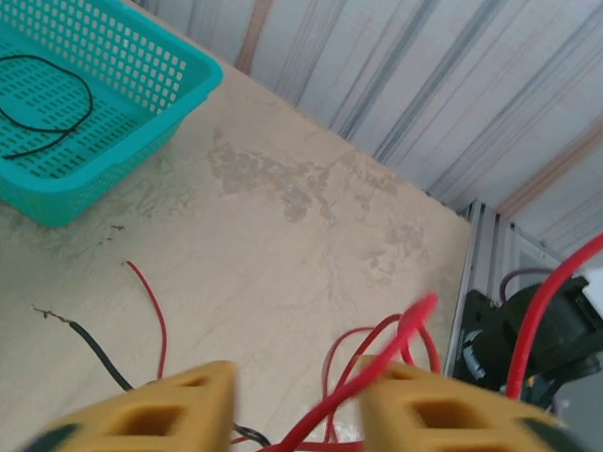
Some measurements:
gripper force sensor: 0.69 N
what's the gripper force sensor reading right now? the gripper force sensor reads 0.69 N.
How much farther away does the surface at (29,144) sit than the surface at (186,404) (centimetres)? around 34.0 cm
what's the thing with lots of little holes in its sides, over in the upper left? it's a teal basket.
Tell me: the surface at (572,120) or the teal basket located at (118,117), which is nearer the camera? the teal basket located at (118,117)
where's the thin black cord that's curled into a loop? it's lying inside the basket.
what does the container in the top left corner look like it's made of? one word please plastic
